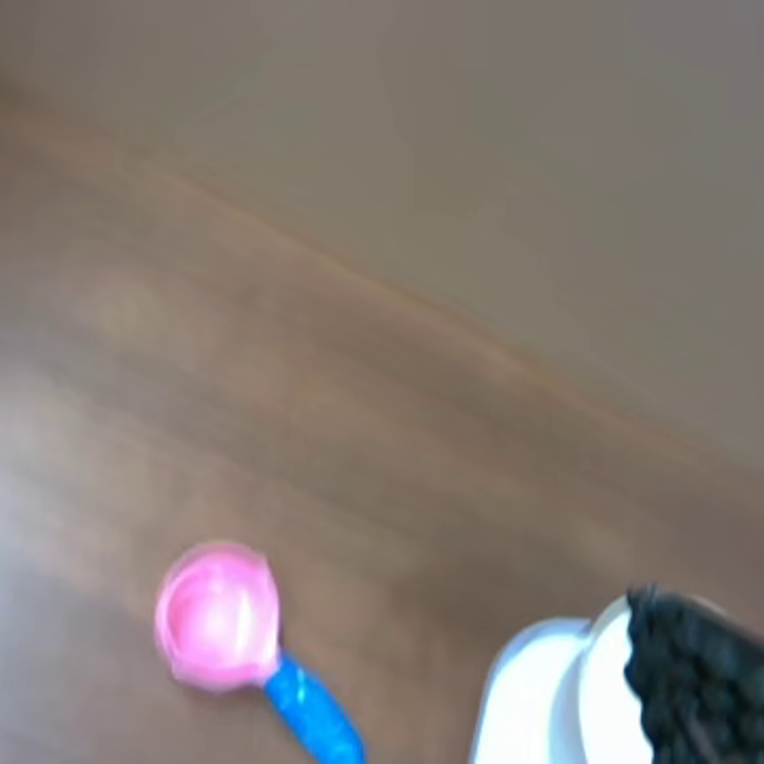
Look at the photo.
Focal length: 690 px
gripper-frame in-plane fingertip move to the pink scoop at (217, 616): left 6.5 cm, down 25.1 cm
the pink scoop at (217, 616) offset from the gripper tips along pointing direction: 25.4 cm
